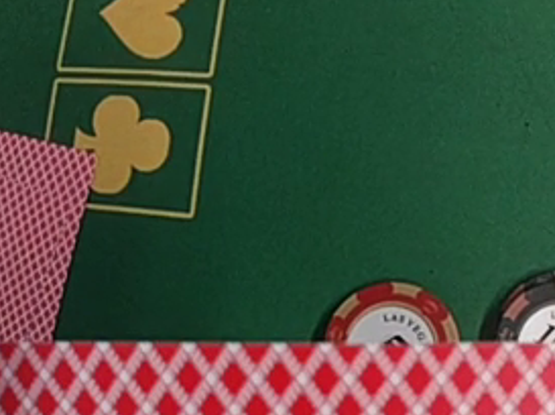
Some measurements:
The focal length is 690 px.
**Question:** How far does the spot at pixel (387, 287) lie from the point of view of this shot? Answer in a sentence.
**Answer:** The distance between the lens and the spot at pixel (387, 287) is 20.1cm.

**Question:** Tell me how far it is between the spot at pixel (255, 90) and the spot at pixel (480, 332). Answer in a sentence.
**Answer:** The spot at pixel (255, 90) and the spot at pixel (480, 332) sit about 10.2cm from each other.

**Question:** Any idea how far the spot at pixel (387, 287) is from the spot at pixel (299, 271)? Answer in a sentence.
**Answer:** Taking depth into account, the spot at pixel (387, 287) and the spot at pixel (299, 271) are 2.7cm apart.

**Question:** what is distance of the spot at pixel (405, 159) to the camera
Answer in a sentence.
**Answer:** Relative to the camera, the spot at pixel (405, 159) sits at a depth of 20.7cm.

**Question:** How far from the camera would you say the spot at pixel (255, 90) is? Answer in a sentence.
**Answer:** Looking through the camera, the spot at pixel (255, 90) is about 21.5cm away.

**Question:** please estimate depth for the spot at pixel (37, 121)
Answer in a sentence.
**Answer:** Measured from the camera, the spot at pixel (37, 121) is 22.5cm away.

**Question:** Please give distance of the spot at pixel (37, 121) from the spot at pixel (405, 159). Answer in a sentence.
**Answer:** The distance separating the spot at pixel (37, 121) and the spot at pixel (405, 159) is roughly 12.3cm.

